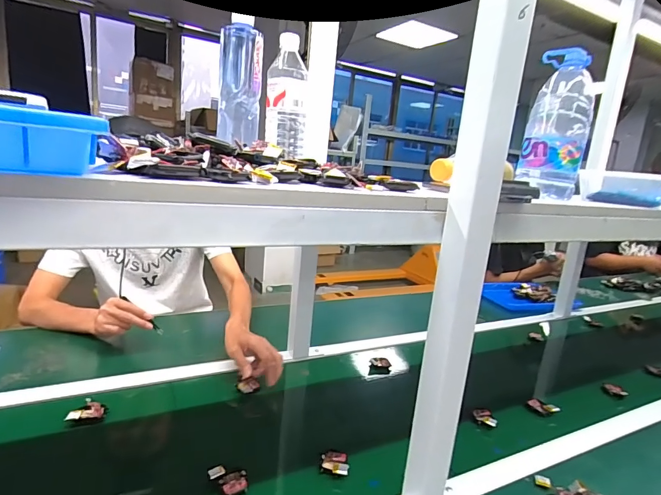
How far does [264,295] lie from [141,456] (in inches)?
71.03

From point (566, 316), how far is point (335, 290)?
71.26 inches

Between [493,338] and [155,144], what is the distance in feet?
5.983

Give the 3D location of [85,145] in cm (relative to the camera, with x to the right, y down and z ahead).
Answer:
(-18.0, -7.5, 29.3)

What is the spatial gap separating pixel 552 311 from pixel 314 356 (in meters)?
0.836

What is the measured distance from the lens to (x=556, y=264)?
1541 millimetres

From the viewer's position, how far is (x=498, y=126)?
418 mm

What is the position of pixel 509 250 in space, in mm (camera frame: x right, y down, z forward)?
(712, 11, 1584)

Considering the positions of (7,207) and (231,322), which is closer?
(7,207)

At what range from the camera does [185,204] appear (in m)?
0.339

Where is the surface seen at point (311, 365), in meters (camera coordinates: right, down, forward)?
(-0.043, 0.269, 0.910)

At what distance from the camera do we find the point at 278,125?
0.638 m

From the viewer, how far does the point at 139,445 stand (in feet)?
3.498

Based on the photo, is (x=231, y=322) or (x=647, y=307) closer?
(x=231, y=322)

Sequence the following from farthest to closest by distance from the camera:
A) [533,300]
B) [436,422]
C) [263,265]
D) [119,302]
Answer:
[263,265], [533,300], [119,302], [436,422]

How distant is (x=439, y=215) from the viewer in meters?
0.464

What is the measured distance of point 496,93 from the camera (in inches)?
16.04

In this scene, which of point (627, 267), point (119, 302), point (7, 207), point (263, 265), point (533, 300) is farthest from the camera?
point (263, 265)

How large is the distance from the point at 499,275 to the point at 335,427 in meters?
1.008

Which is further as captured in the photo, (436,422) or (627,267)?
(627,267)

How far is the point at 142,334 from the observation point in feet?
3.567

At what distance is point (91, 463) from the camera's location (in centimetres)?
103.3

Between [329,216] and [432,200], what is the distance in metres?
0.136
